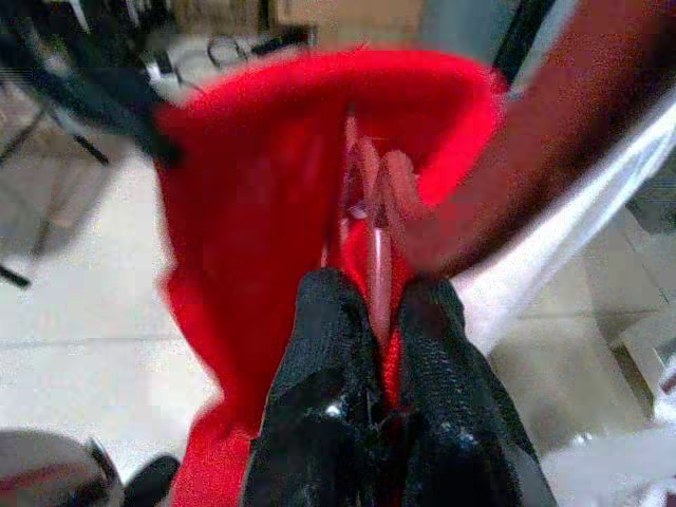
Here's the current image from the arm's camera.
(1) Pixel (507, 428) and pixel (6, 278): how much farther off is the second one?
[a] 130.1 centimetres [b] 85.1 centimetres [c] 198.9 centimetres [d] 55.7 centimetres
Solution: b
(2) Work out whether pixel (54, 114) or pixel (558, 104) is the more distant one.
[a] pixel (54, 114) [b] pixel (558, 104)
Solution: a
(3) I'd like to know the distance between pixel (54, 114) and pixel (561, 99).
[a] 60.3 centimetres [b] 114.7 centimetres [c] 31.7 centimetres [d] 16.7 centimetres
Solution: d
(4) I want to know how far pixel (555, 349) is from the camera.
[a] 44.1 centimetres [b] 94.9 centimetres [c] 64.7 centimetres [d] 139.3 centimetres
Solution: b
